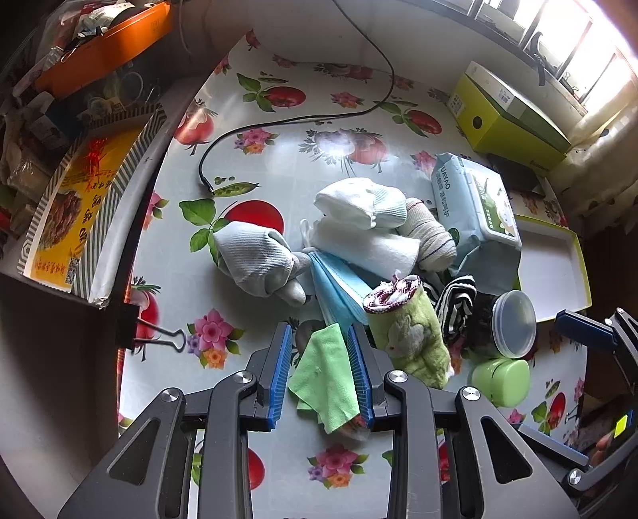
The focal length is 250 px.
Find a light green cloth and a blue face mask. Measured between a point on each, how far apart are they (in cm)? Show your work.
Light green cloth: at (322, 383), depth ≈ 19.1 cm
Blue face mask: at (339, 289), depth ≈ 20.8 cm
Offset in the image plane ≈ 8.1 cm
Depth offset = 20.8 - 19.1 = 1.7 cm
Total distance = √(offset in the image plane² + depth offset²) = √(8.1² + 1.7²) = 8.3 cm
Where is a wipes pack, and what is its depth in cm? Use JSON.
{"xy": [470, 197], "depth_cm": 22.1}
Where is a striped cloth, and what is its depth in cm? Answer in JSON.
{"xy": [453, 305], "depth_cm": 20.4}
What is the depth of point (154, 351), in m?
0.201
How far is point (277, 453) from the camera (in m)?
0.183
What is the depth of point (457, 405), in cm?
6.3
